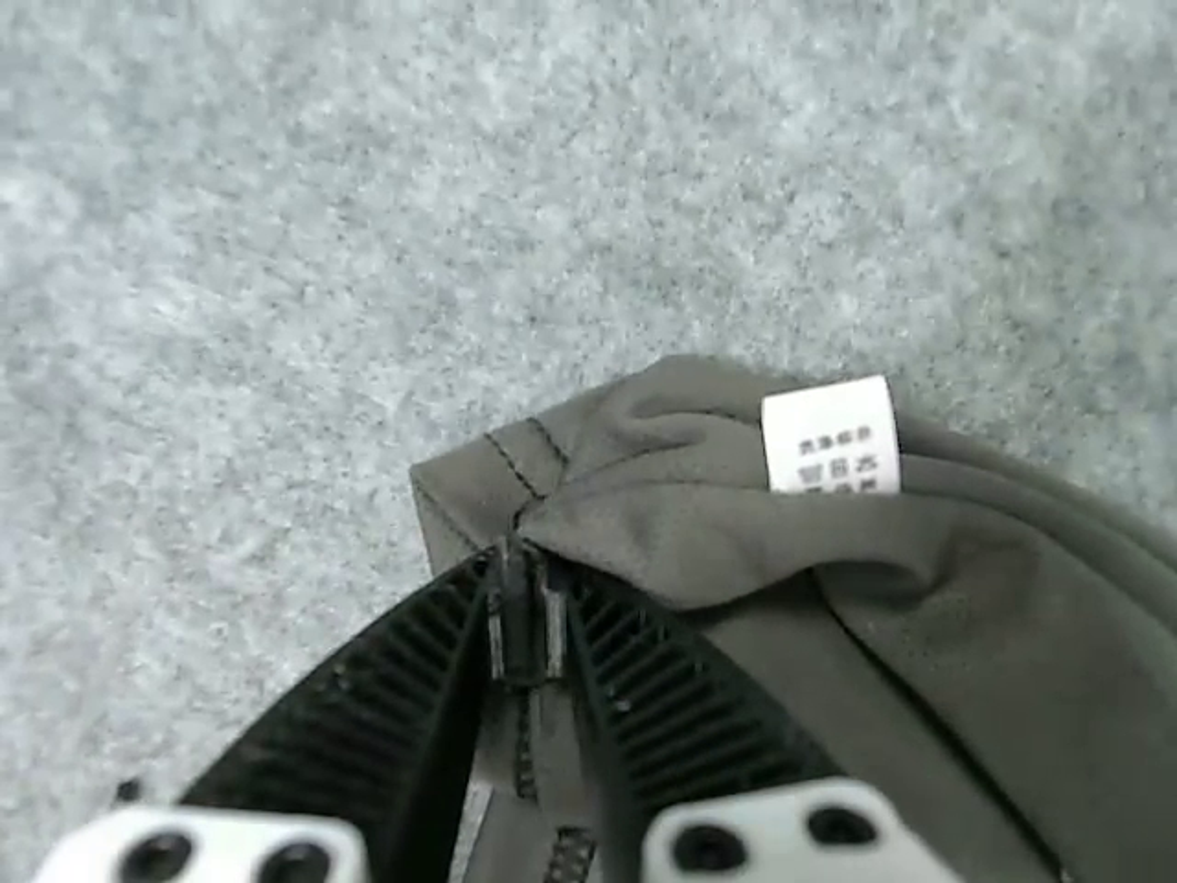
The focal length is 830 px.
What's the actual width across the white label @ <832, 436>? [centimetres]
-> 1.8 cm
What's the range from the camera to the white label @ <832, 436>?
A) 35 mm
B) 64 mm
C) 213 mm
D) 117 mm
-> D
